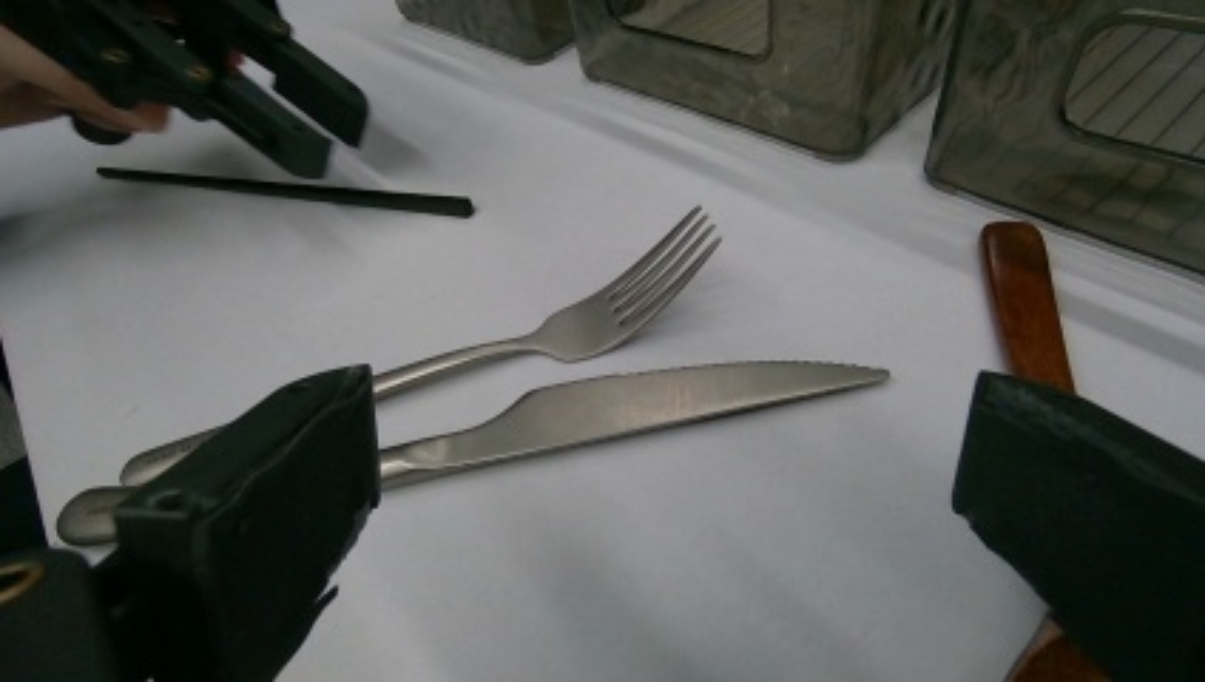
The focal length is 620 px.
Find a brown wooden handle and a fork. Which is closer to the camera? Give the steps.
Brown wooden handle: pixel (1027, 322), depth ~ 15.9 cm
Fork: pixel (586, 328), depth ~ 19.1 cm
Comparison: 15.9 < 19.1
Answer: brown wooden handle
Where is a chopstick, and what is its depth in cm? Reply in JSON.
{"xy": [436, 206], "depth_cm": 25.1}
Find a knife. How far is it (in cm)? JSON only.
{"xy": [618, 404], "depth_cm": 16.9}
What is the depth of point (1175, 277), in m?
0.165
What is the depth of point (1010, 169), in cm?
18.6
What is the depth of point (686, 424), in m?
0.164
